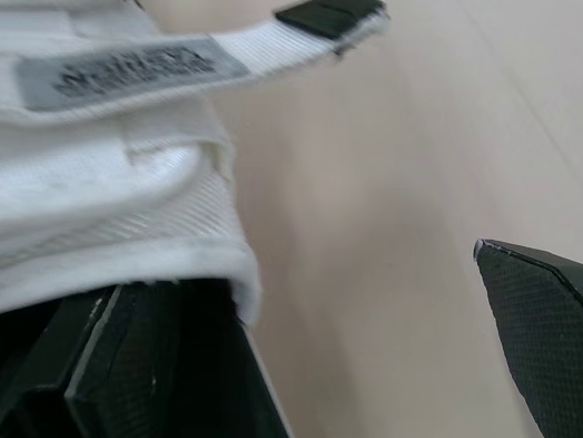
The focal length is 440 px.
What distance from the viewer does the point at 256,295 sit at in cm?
8.2

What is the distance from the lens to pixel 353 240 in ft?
0.490

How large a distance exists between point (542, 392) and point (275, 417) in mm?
47

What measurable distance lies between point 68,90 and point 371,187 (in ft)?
0.375

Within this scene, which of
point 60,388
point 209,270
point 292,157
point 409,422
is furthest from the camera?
point 292,157

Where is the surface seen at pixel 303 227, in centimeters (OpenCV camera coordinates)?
(0.4, 0.3, 14.7)

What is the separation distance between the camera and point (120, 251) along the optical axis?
2.70 inches

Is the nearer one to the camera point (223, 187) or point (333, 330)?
point (223, 187)

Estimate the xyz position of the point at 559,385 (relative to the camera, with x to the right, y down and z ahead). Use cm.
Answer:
(4.4, 2.7, 7.1)

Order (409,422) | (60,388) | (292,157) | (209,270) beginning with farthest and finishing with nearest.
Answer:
(292,157)
(409,422)
(209,270)
(60,388)

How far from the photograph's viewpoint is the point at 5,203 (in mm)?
66

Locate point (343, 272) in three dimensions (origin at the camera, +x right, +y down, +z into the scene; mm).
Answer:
(17, 17, 141)

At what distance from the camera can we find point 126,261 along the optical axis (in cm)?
6.8

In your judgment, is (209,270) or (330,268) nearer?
(209,270)

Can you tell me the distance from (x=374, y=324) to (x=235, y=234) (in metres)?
0.070

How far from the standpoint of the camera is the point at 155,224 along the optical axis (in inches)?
2.87

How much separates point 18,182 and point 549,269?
0.089 metres

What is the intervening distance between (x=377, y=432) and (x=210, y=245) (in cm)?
7.6

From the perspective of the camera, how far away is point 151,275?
0.225 ft

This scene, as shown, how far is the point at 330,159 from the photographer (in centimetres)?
16.9

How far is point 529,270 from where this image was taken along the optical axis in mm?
79

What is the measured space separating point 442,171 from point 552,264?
4.44 inches

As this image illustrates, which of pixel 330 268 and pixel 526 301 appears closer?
pixel 526 301
